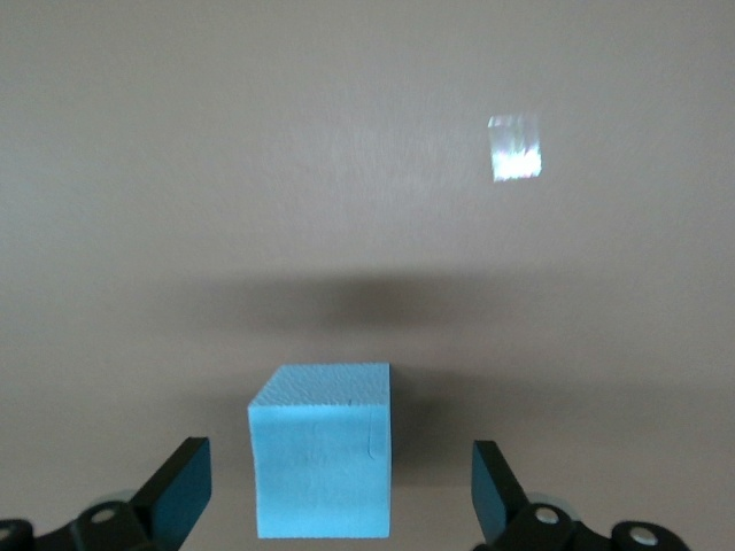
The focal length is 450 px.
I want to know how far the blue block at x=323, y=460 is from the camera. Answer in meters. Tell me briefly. I'd estimate 0.192m.
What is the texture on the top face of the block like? The top face has a rough, finely bumpy texture.
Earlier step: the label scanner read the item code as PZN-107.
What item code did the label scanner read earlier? The label scanner read the item code PZN-107.
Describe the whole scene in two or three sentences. A light blue block sits on a plain greyish-beige surface, close to the two dark gripper fingers at the bottom of the picture. Farther away on the right is a small, clear, shiny piece of something that catches the light. Soft shadows fall across the surface behind and beside the block.
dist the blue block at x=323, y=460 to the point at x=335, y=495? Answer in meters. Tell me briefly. Best guess: 0.017m.
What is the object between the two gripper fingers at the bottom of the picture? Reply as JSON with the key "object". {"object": "light blue block"}
